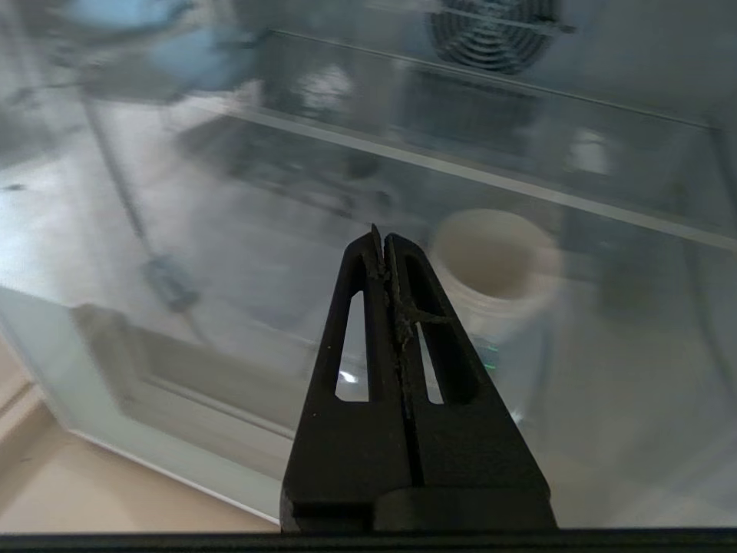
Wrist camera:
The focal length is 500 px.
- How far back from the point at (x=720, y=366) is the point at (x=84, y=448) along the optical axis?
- 4.8 inches
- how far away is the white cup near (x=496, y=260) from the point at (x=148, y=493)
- 10.4 inches
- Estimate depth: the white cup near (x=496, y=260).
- 11.0 inches
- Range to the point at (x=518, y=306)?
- 10.2 inches
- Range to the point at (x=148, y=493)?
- 12.5 inches
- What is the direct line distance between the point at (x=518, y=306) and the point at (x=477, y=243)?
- 1.8 inches
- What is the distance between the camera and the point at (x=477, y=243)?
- 11.3 inches
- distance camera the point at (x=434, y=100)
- 13.7 inches
